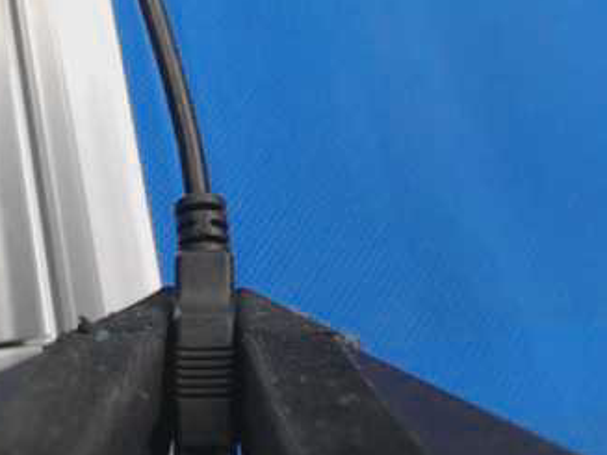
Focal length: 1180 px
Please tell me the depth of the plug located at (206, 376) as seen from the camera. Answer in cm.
roughly 13.9 centimetres
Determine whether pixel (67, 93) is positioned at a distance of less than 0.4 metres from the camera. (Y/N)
Y
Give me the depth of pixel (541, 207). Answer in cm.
roughly 25.0 centimetres
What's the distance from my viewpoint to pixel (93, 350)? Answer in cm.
roughly 11.5 centimetres
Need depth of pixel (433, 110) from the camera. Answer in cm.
roughly 25.5 centimetres
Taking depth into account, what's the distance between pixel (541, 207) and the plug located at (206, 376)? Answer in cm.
roughly 12.8 centimetres
